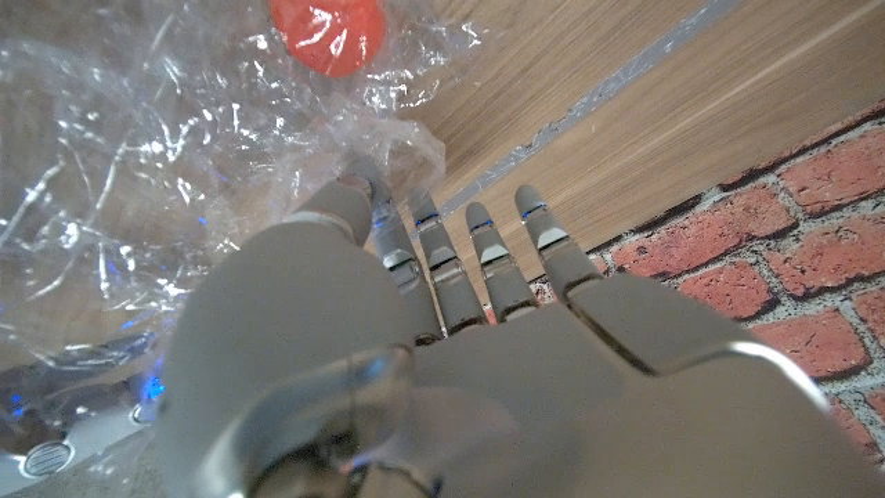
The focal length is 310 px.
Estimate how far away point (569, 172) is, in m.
0.291
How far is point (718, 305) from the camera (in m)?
0.357
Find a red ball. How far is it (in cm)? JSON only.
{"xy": [328, 29], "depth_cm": 14.0}
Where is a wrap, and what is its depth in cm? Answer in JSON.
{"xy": [154, 181], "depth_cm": 18.4}
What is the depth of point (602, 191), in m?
0.331
